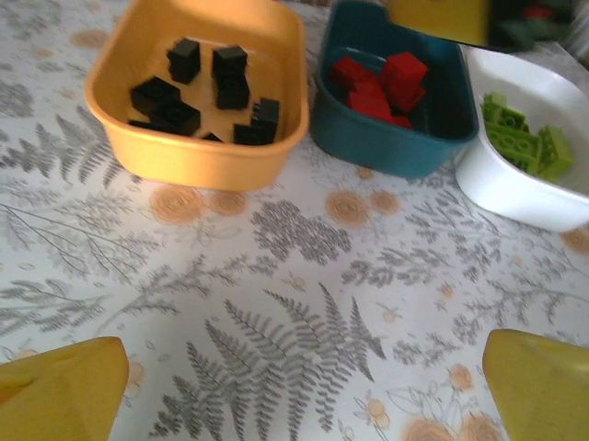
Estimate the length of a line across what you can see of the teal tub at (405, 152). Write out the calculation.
Real size ≈ 16.3 cm
Edge pixels: (316, 73), (476, 111)
Apparent size = sqrt((476 - 316)^2 + (111 - 73)^2) = 164 px
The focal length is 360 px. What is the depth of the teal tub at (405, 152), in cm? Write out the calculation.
Distance from the camera = focal length * real size / apparent size = 360 * 16.3 / 164 = 35.8 cm
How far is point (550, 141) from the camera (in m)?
0.42
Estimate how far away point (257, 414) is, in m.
0.21
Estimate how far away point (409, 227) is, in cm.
33.3
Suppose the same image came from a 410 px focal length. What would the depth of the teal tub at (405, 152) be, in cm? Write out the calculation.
Distance from the camera = focal length * real size / apparent size = 410 * 16.3 / 164 = 40.8 cm
